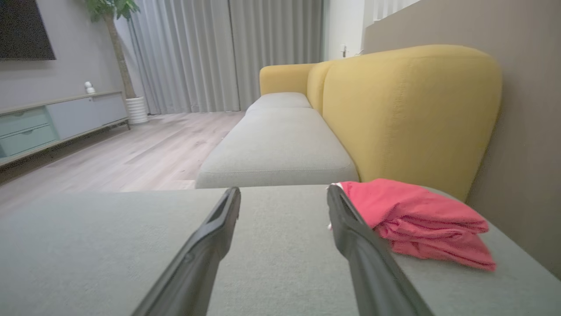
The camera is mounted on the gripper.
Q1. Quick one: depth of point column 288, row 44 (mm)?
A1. 3423 mm.

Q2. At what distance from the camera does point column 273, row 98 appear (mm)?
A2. 2303 mm.

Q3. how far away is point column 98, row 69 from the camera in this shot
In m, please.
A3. 2.686 m.

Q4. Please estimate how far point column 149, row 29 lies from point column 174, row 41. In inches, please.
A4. 16.1 in.

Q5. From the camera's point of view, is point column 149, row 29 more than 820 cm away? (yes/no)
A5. No.

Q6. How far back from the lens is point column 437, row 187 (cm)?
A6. 63.6 cm.

